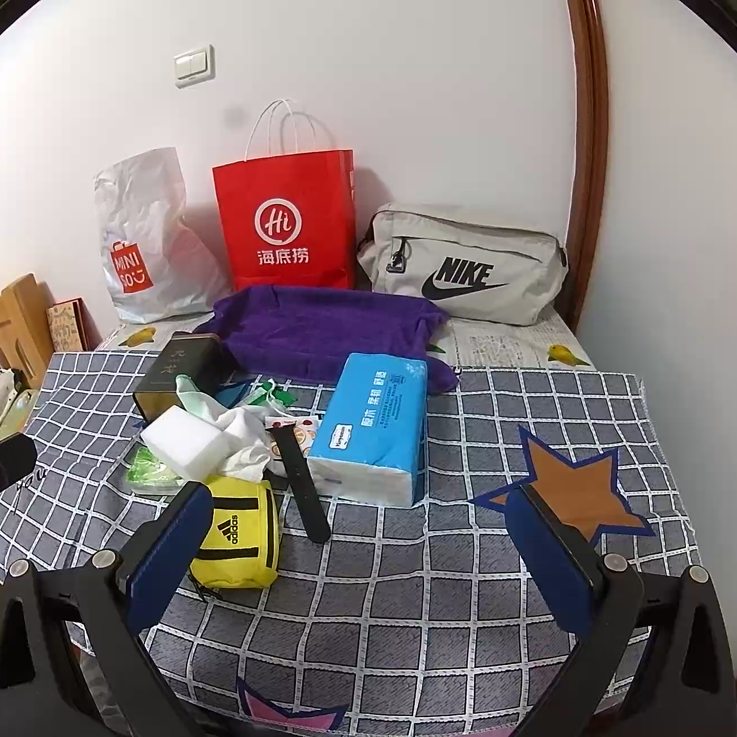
Operator: From the viewpoint of someone standing in front of the camera but facing away from the lens, on which side, right or left, does the yellow pouch sit relative to the tissue pack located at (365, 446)?
Robot: Left
Operator: After a left-right flip of the image, is the tissue pack to the left or right of the yellow pouch?
Robot: Left
Operator: Which way must the camera pan, right or left, for the translucent white plastic bag located at (160, 270) to leave the frame without ever passing the middle?
Robot: Right
